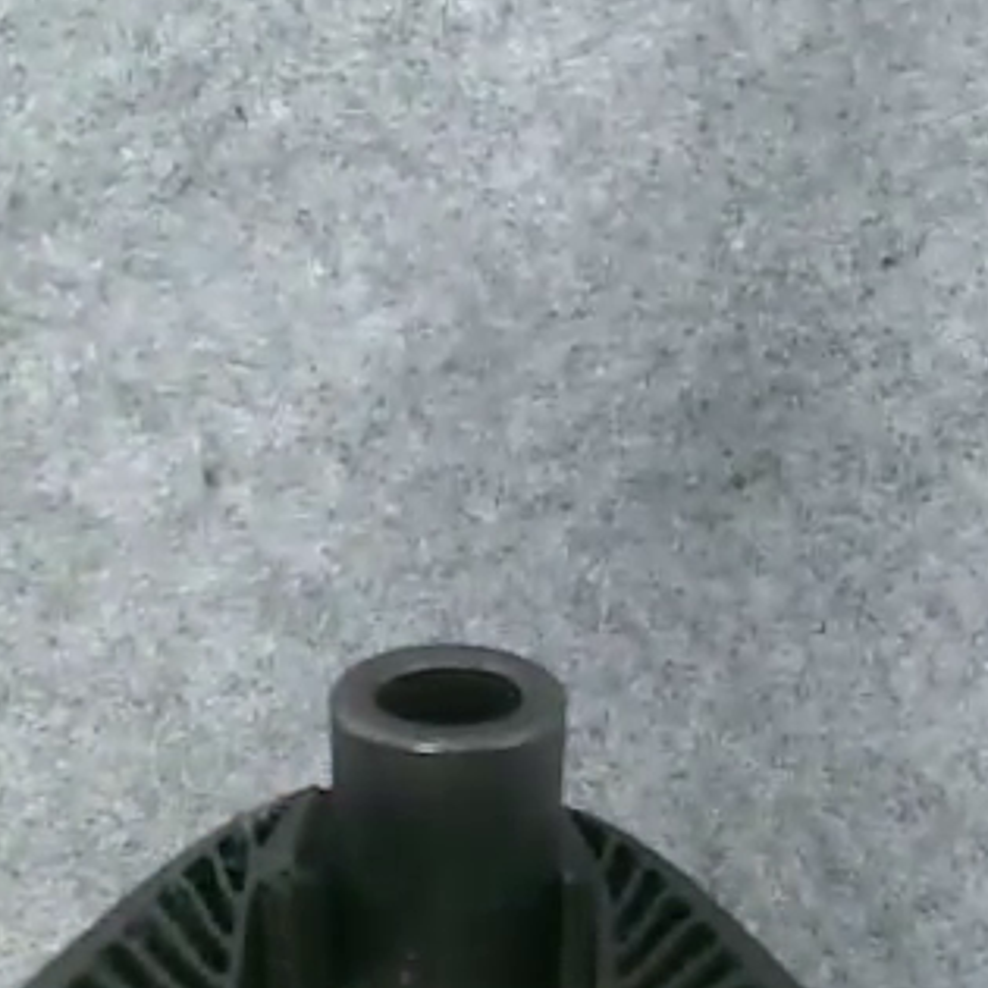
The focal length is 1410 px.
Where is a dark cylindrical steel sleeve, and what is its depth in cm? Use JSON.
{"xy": [421, 898], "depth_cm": 11.5}
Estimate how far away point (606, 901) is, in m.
0.12
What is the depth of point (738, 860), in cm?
26.7
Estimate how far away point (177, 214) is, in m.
0.31
